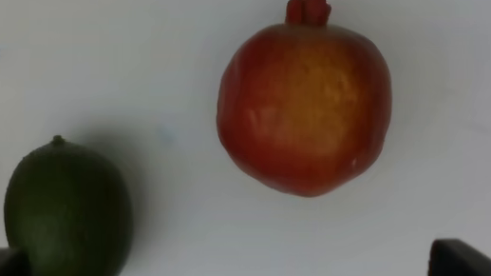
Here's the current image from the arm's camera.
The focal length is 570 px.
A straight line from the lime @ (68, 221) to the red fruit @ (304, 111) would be 11.5 centimeters long.
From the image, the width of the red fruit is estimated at 8.0 centimeters.
